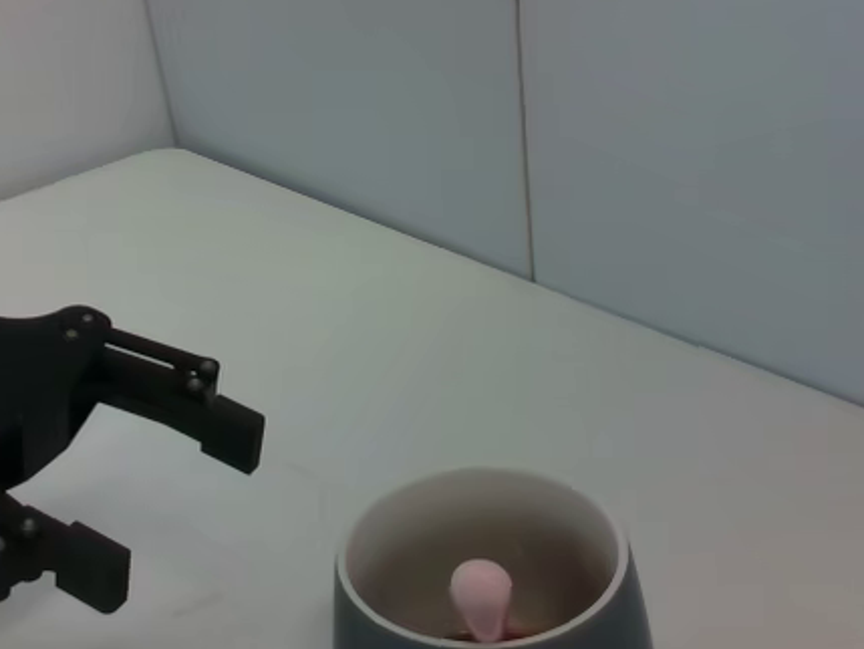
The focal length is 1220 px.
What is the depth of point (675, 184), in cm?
54.5
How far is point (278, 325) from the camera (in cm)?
64.9
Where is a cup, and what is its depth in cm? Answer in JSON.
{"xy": [496, 645], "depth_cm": 30.2}
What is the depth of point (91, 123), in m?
0.901
